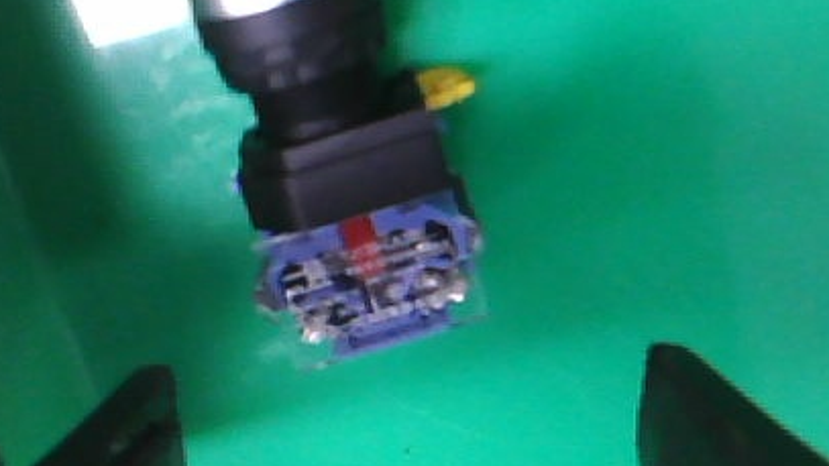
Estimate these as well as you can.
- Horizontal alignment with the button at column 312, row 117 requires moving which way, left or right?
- Left
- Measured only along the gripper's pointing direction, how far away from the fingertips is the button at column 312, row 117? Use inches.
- 1.7 in
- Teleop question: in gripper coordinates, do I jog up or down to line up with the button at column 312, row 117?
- Up
